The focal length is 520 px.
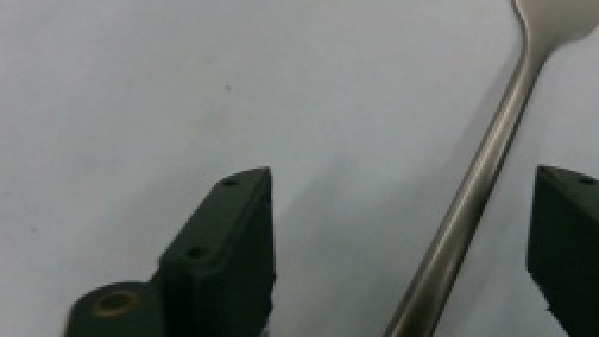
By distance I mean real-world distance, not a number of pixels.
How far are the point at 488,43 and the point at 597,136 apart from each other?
3.4 centimetres

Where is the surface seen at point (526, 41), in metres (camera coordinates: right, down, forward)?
(0.054, -0.030, 0.117)

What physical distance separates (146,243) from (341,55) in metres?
0.065

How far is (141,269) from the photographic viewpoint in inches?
5.09

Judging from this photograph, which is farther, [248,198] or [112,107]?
[112,107]

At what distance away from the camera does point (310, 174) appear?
12.4 centimetres

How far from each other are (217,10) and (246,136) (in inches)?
1.24

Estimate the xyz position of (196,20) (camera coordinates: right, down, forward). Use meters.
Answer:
(-0.025, -0.036, 0.129)

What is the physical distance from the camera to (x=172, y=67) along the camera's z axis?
0.424ft

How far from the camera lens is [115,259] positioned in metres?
0.130

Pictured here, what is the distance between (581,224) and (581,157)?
46mm

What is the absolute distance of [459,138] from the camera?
11.9 cm

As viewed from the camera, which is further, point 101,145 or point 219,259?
point 101,145

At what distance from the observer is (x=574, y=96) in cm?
11.5

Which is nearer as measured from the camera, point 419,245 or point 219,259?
point 219,259

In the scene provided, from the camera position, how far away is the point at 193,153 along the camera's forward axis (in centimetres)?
12.8

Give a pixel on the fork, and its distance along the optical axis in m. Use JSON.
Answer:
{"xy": [476, 205], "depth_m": 0.118}

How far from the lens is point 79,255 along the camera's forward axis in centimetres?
13.1
